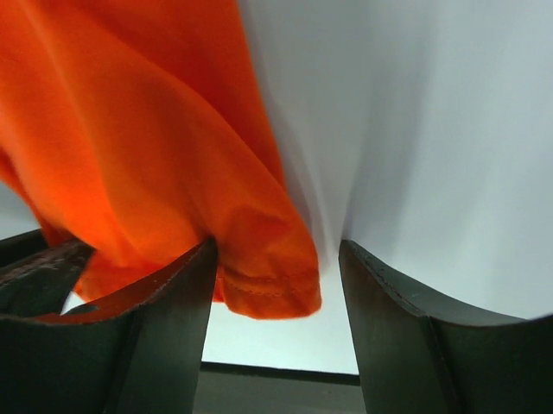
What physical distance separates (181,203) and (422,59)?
104 millimetres

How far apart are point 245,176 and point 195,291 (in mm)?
47

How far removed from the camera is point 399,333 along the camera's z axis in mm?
75

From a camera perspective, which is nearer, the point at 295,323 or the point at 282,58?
the point at 282,58

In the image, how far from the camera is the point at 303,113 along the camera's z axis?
5.10 inches

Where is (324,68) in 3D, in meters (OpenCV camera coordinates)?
(0.015, -0.046, 0.118)

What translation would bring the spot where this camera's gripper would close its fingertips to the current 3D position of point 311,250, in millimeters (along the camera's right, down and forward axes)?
(15, 5, 1)

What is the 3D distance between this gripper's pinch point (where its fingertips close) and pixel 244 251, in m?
0.02

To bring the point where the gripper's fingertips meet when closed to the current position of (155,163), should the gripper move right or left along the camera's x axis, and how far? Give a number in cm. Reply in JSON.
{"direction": "left", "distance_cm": 4.8}

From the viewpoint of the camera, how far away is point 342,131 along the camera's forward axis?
0.429 feet

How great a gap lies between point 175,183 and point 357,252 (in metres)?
0.08

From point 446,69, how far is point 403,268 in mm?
93

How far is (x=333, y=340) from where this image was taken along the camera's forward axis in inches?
8.15

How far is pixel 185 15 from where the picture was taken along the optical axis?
11.0cm

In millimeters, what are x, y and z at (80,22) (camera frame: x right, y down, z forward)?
(-66, -58, 112)

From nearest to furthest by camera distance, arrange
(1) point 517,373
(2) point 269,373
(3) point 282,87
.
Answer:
(1) point 517,373 → (3) point 282,87 → (2) point 269,373

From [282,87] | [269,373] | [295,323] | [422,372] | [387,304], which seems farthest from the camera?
[269,373]

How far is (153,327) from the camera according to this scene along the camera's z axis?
0.08 meters

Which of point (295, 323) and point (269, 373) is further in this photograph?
point (269, 373)

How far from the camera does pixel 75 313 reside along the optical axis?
7.1cm

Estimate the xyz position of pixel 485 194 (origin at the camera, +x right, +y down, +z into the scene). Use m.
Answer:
(0.081, -0.002, 0.135)

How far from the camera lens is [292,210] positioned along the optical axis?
0.14 m

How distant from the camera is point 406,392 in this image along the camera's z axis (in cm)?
7.3

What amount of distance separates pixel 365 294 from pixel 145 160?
95 millimetres

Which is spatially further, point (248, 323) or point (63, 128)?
point (248, 323)

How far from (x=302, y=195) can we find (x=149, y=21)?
8.6 centimetres

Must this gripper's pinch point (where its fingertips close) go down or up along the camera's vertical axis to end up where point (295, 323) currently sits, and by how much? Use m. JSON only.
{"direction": "down", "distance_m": 0.057}
